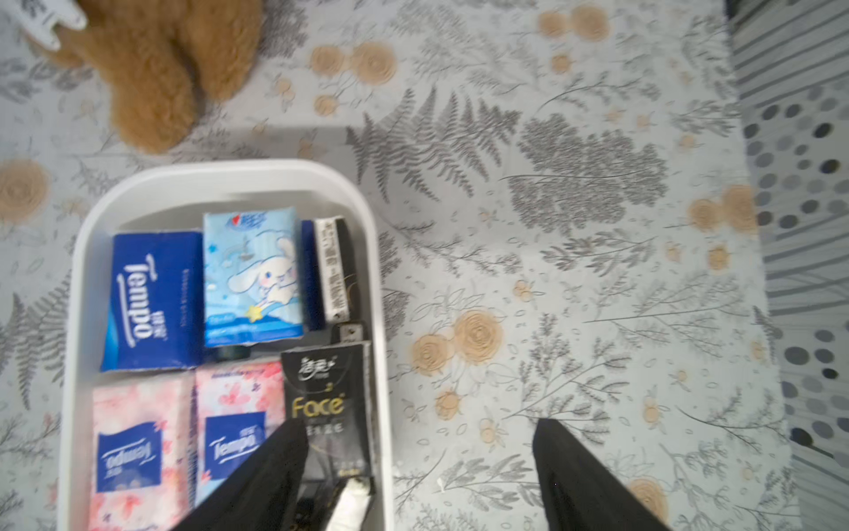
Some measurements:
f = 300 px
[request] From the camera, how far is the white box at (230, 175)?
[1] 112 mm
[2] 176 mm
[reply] 2
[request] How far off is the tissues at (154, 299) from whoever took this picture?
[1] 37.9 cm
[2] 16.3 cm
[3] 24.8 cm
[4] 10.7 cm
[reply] 2
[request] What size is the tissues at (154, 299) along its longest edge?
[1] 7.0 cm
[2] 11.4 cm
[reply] 1
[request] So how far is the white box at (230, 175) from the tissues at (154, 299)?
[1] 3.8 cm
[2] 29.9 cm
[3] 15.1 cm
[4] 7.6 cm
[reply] 4
